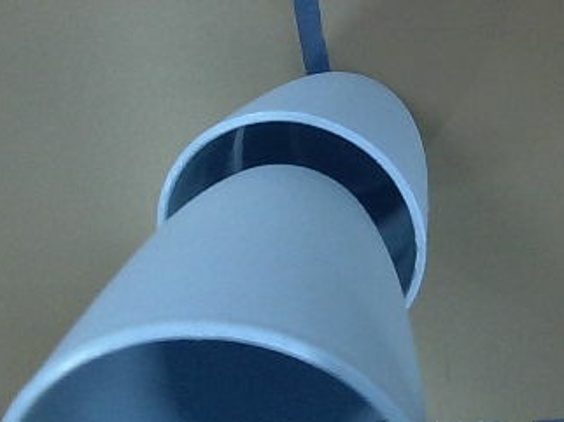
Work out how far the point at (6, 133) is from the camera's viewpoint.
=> approximately 37.4 centimetres
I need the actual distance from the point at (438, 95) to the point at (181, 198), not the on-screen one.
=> approximately 12.2 centimetres
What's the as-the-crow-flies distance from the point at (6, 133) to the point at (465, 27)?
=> approximately 20.7 centimetres
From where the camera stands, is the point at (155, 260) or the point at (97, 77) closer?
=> the point at (155, 260)
